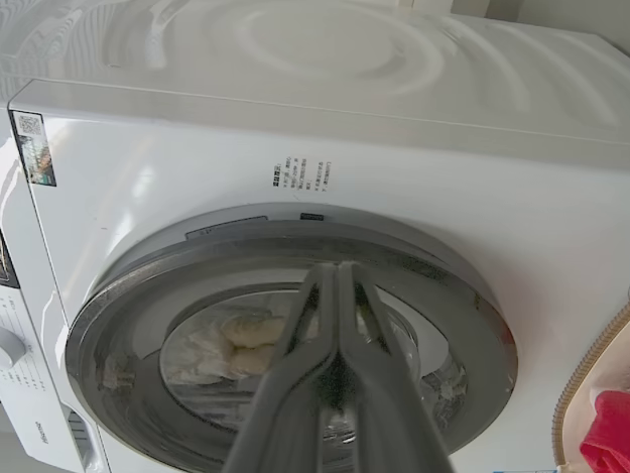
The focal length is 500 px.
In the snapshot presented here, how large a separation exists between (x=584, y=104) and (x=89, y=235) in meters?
0.507

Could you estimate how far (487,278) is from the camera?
0.494 metres

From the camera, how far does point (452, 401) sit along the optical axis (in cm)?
56.0

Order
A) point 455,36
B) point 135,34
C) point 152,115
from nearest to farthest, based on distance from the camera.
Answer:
point 152,115, point 135,34, point 455,36

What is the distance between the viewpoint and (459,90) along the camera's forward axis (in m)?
0.487

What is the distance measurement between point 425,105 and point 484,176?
0.284ft

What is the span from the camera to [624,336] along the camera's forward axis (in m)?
0.517

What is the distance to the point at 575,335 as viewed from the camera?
54.8cm

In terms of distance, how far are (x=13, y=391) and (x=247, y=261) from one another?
1.416ft

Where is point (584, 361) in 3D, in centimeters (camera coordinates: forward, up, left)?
(56.5, -14.1, -30.3)

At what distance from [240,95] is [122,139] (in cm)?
10.5

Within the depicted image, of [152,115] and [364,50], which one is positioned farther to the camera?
[364,50]

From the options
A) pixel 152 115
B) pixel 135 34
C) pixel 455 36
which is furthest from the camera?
pixel 455 36

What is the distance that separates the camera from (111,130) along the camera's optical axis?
0.394 meters

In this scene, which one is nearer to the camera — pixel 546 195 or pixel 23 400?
pixel 546 195

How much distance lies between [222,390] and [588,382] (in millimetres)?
435

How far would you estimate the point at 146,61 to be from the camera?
458 millimetres

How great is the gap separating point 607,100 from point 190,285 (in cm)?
46.8

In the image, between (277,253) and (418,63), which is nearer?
(277,253)

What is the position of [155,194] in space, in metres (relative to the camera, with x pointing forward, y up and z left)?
(0.436, 0.037, 0.140)

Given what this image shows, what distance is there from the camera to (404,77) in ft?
1.627

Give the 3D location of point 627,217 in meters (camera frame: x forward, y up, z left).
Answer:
(0.445, 0.017, -0.284)

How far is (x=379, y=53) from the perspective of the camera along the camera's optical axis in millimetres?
537
